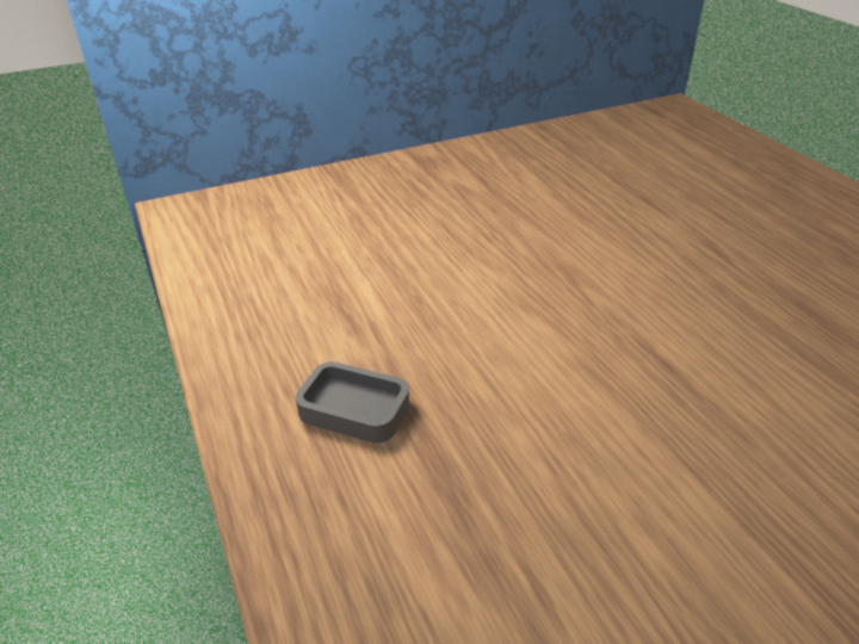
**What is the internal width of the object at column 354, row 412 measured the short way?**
2.4 inches

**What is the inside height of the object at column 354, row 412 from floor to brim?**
0.7 inches

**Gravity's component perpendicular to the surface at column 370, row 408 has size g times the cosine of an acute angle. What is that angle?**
0 degrees

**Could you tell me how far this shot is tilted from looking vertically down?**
52 degrees

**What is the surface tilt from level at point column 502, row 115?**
90 degrees

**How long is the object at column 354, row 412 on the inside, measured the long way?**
3.8 inches

